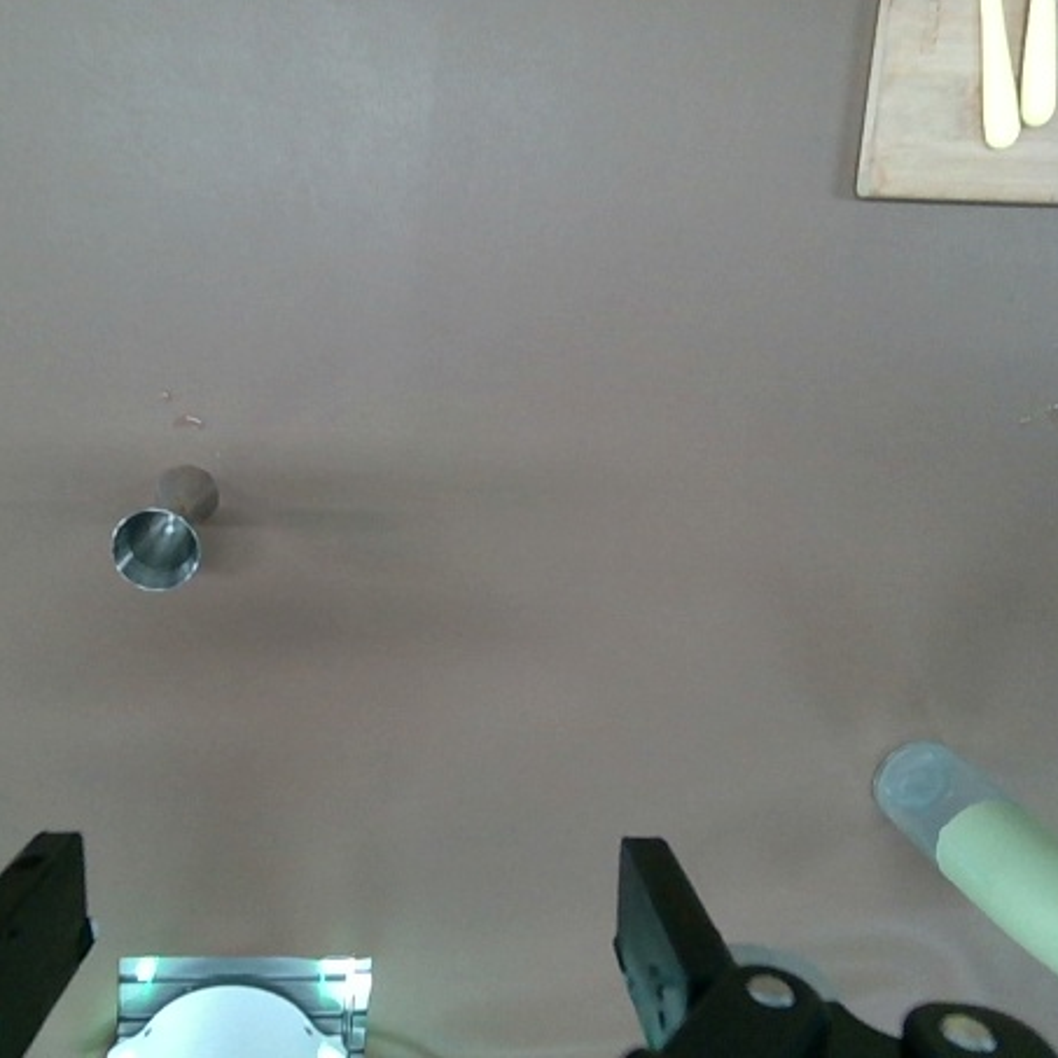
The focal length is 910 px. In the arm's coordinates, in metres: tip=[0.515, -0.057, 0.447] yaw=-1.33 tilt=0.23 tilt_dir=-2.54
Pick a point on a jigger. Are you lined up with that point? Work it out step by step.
Jigger: at (155, 543)
Where the gripper would land: (340, 399)
Error right in the image ≈ -0.107 m
Error up in the image ≈ -0.058 m
Image right, in the arm's axes = (cos(yaw), sin(yaw)) = (cos(-1.33), sin(-1.33)) = (0.238, -0.971)
Image up, in the arm's axes = (-sin(yaw), cos(yaw)) = (0.971, 0.238)
Move = error right · image right + error up · image up = -0.107 · (0.238, -0.971) + (-0.058) · (0.971, 0.238) = (-0.082, 0.090) m
Goal = tip + move = (0.515, -0.057) + (-0.082, 0.090) = (0.433, 0.033) m
Distance to move = √((-0.082)² + 0.090²) = 0.122 m
Lined up (within 0.02 m)? 0.122 ≥ 0.02, so no
